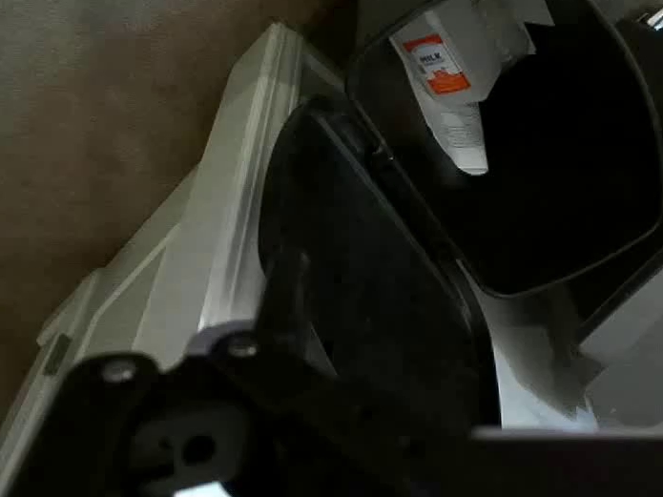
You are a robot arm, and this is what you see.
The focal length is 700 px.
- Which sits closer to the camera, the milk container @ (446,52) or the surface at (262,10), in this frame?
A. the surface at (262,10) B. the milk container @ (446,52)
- B. the milk container @ (446,52)
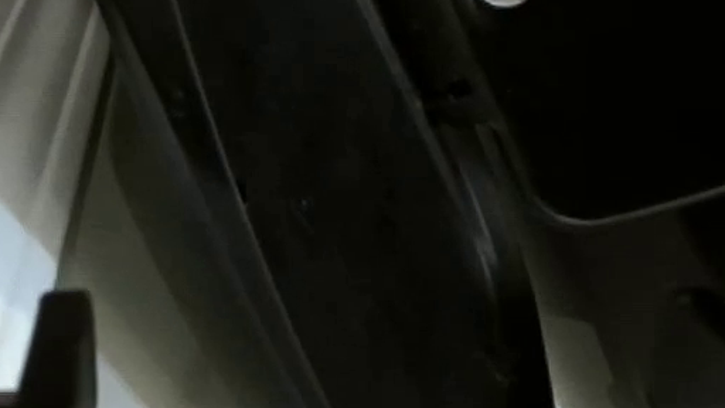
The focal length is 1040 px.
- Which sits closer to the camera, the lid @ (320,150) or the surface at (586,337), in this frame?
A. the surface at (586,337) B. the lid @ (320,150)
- B. the lid @ (320,150)
